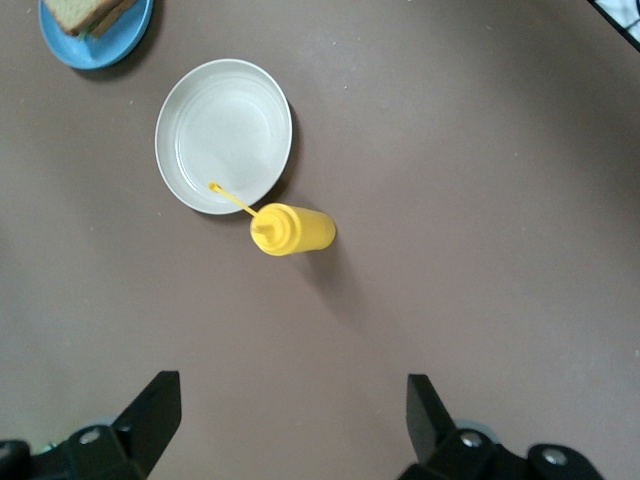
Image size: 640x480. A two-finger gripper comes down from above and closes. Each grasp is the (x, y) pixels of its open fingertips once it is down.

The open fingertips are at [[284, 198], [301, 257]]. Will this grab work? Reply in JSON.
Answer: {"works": true}

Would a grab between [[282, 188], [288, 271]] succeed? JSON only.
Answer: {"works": true}

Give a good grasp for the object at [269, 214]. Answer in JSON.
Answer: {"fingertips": [[281, 265], [286, 193]]}

